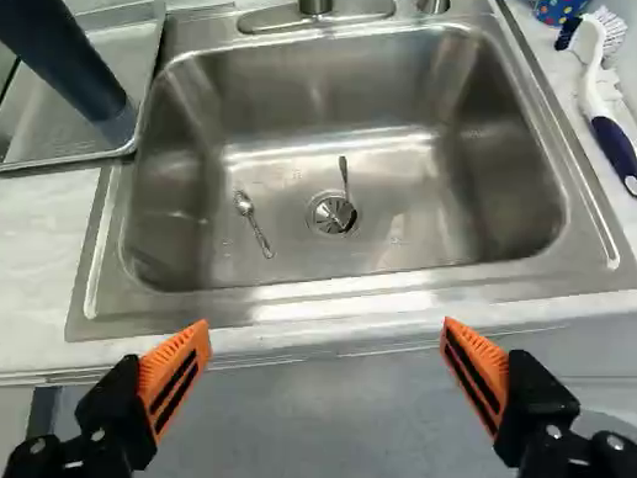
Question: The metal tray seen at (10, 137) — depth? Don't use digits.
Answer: Seventeen inches

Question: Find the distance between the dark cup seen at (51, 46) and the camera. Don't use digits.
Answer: Thirteen inches

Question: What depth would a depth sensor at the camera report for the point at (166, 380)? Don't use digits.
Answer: Five inches

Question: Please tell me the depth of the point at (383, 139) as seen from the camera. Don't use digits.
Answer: Twenty-five inches

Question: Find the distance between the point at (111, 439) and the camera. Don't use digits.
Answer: Four inches

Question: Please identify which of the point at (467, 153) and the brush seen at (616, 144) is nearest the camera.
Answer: The brush seen at (616, 144)

